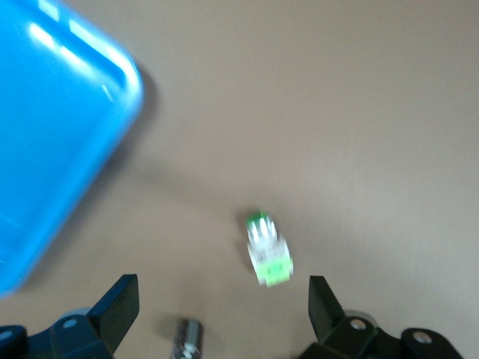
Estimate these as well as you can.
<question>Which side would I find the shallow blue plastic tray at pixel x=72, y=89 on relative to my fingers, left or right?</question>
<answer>Should be left.</answer>
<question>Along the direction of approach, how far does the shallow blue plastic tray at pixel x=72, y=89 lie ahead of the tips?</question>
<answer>It's 11.6 cm.</answer>
